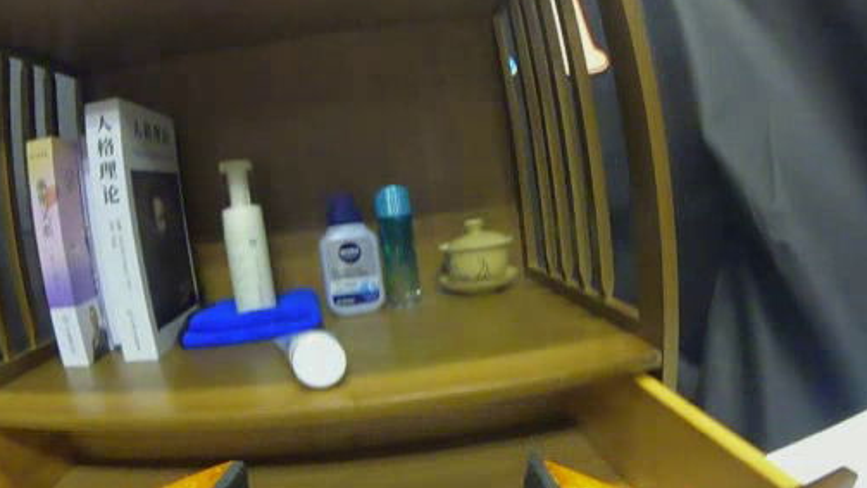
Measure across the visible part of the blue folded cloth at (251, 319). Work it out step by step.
Actual size: about 13.4 cm
Opposite edges: (183, 330), (321, 309)
Size in the image = sqrt((321 - 183)^2 + (330 - 309)^2) = 140 px
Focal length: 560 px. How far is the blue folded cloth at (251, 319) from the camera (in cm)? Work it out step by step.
Distance from the camera = focal length * actual size / size in the image = 560 * 13.4 / 140 = 53.6 cm
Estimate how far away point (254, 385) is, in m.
0.386
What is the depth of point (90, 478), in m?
0.424
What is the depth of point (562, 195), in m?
0.519
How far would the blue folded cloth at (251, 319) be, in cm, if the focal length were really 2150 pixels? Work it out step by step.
Distance from the camera = focal length * actual size / size in the image = 2150 * 13.4 / 140 = 205.8 cm
